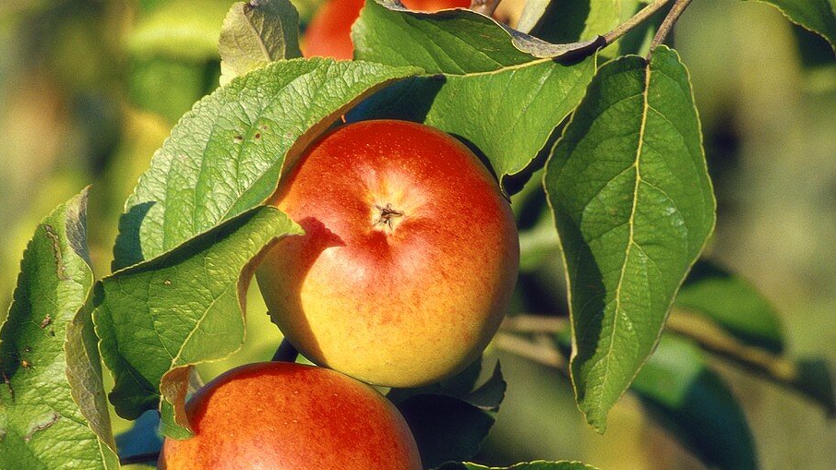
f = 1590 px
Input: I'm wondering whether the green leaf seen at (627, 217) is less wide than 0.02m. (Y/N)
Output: N.
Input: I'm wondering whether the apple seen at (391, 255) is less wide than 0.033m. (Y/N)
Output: N.
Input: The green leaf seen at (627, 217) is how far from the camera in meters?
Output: 0.399
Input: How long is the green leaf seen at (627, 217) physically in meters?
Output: 0.096
